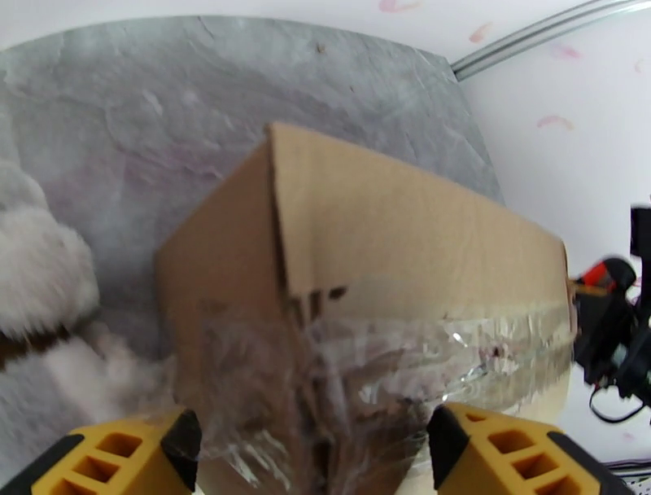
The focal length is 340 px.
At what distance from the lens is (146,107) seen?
0.21m

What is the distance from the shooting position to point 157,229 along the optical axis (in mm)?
205

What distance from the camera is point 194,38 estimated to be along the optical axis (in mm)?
236

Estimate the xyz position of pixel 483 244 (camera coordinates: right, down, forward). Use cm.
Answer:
(6.8, -0.4, 12.9)

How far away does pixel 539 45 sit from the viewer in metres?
0.43

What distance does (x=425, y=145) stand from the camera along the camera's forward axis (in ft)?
1.32

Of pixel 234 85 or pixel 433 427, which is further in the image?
pixel 234 85

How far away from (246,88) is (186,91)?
0.06 metres

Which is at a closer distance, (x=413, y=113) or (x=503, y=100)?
(x=413, y=113)

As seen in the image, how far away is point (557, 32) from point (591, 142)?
0.21 metres

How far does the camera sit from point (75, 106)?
17.3 cm

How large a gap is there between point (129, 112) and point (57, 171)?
6.8 cm

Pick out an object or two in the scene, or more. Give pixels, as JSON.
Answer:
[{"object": "tape", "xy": [423, 350]}]

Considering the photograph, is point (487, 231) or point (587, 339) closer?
point (487, 231)

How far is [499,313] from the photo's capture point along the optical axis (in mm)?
129

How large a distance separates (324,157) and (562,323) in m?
0.20

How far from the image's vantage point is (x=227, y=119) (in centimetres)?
24.6

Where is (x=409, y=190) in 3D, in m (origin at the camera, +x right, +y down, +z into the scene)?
(0.030, -0.021, 0.108)
